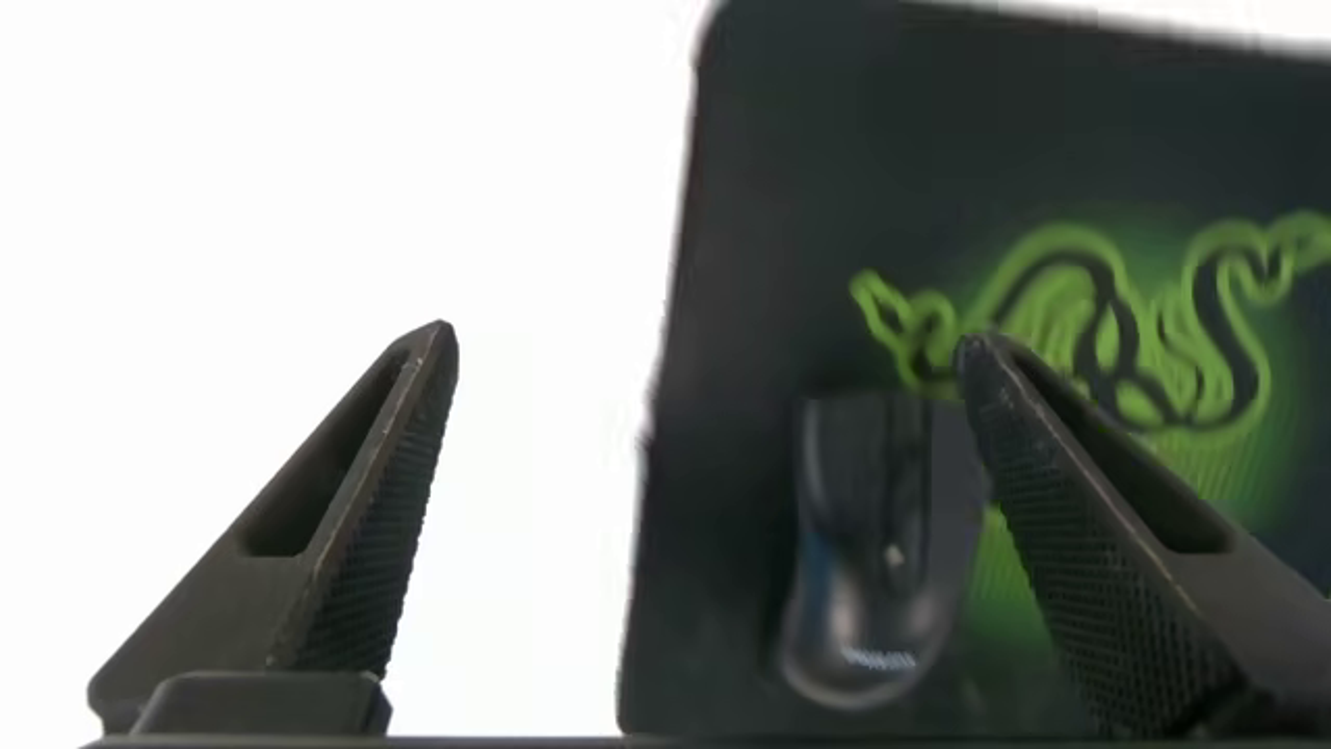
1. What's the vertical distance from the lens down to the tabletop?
It's 8 inches up.
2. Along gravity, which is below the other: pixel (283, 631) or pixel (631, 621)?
It's pixel (631, 621).
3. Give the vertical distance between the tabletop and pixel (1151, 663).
Its height is 5 inches.
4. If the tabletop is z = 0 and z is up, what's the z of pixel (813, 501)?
It's 1 inch up.
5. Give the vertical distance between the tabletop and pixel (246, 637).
Its height is 5 inches.
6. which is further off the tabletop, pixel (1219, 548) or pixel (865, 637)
It's pixel (1219, 548).
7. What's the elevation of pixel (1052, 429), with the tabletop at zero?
Its height is 5 inches.
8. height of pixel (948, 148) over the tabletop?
It's 0 inches up.
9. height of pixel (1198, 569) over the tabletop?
Its height is 5 inches.
